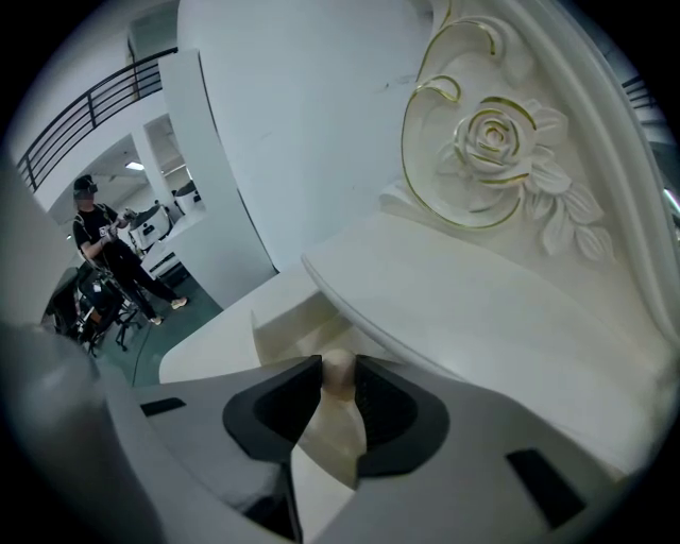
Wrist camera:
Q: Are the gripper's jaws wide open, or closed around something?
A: Closed around something
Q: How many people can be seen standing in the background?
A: One
Q: delta depth pixel (459,264) vs the small cream drawer knob at pixel (338,375) (inches)? Return JSON.
A: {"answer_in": 0.9}
Q: please estimate depth for pixel (366,132)
In inches, please. Return JSON.
A: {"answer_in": 6.8}
Q: how far apart pixel (336,252) and the small cream drawer knob at pixel (338,375)
In inches, please. Return JSON.
A: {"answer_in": 4.2}
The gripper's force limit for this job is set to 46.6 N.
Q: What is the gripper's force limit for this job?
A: The gripper's force limit is 46.6 N.
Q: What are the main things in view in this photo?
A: A gripper, cream furniture with a carved gold-trimmed flower, a person in dark clothes, white walls and a black railing are in view.
